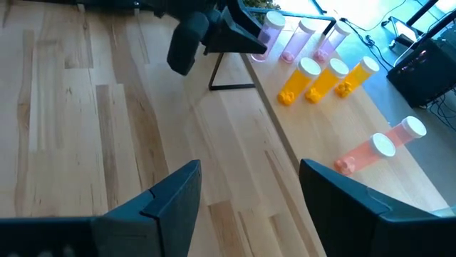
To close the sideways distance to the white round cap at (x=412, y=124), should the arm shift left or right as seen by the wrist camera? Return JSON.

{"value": "right"}

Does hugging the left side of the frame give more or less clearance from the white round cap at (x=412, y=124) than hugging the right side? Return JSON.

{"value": "more"}

